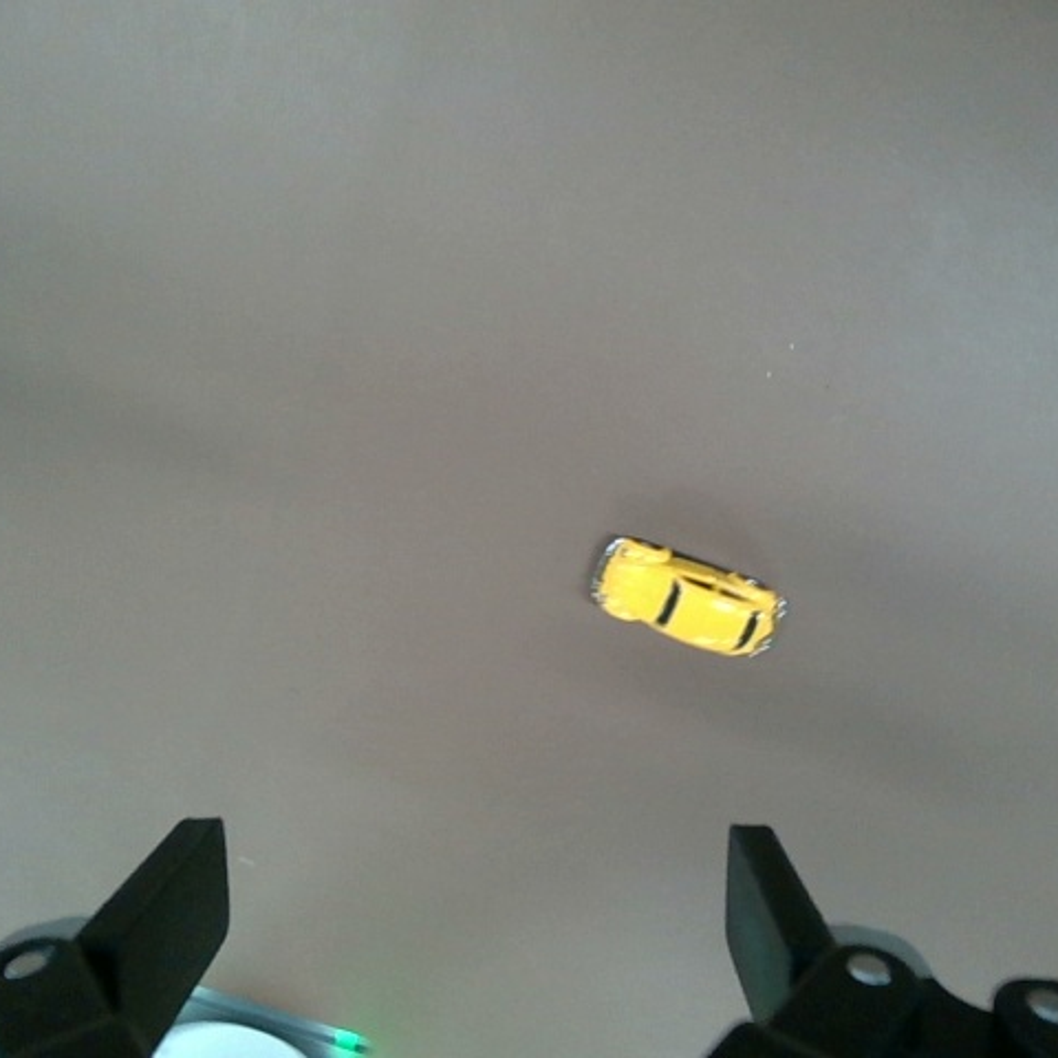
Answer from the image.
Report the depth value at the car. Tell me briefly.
I'd say 486 millimetres.
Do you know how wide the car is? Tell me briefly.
49 millimetres wide.
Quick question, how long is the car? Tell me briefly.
My estimate is 115 millimetres.
